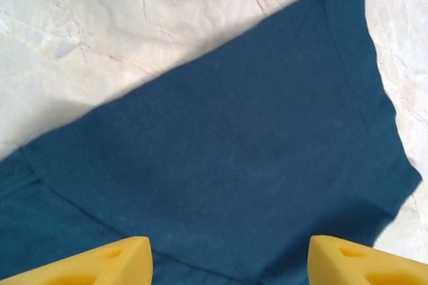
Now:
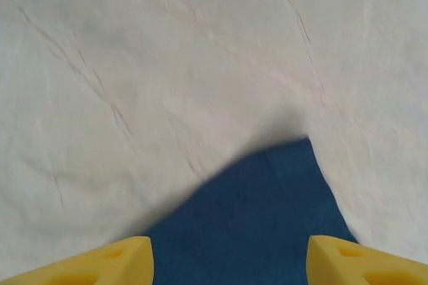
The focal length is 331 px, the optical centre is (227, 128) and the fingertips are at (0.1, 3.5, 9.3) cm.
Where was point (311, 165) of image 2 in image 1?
[359, 18]
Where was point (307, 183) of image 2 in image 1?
[354, 35]
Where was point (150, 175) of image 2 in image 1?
out of view
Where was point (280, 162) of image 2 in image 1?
[334, 6]
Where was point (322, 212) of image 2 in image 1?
[363, 66]
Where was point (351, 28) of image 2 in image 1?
out of view
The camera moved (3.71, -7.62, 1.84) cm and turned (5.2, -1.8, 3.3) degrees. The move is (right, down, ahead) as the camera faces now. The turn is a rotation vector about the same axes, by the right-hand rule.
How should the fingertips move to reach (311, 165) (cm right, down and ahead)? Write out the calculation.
Match in image 1: (359, 18)
Lens distortion: small
With the camera's turn undone = (359, 18) rotated by (-5.2, 1.8, -3.3) degrees = (362, 42)
Parallax in y = 42 - 165 = -123 px
Pixels from centre = 42 - 128 = -86 px
Depth = (focal length * move down - pixels from centre * move ahead) / parallax = (331 * (-7.62) - (-86) * 1.84) / (-123) = (-2522.22 - (-158.24)) / (-123) = -2363.98 / (-123) = 19.2 cm
Right of the camera = (x - centre x) * depth / focal length = (311 - 227) * 19.2 / 331 = 4.9 cm
Down from the camera = (y - centre y) * depth / focal length = (165 - 128) * 19.2 / 331 = 2.1 cm
From the fingertips = (right, down, depth) - fingertips = (4.9, 2.1, 19.2) - (0.1, 3.5, 9.3) = (4.8, -1.4, 9.9) cm
Would closing now pinch that exact spot? no
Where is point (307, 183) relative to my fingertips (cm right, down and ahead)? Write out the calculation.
Match in image 1: (354, 35)
Lens distortion: small
With the camera's turn undone = (354, 35) rotated by (-5.2, 1.8, -3.3) degrees = (358, 58)
Parallax in y = 58 - 183 = -125 px
Pixels from centre = 58 - 128 = -70 px
Depth = (focal length * move down - pixels from centre * move ahead) / parallax = (331 * (-7.62) - (-70) * 1.84) / (-125) = (-2522.22 - (-128.8)) / (-125) = -2393.42 / (-125) = 19.1 cm
Right of the camera = (x - centre x) * depth / focal length = (307 - 227) * 19.1 / 331 = 4.6 cm
Down from the camera = (y - centre y) * depth / focal length = (183 - 128) * 19.1 / 331 = 3.2 cm
From the fingertips = (right, down, depth) - fingertips = (4.6, 3.2, 19.1) - (0.1, 3.5, 9.3) = (4.5, -0.3, 9.8) cm
Would closing now pinch that exact spot? no
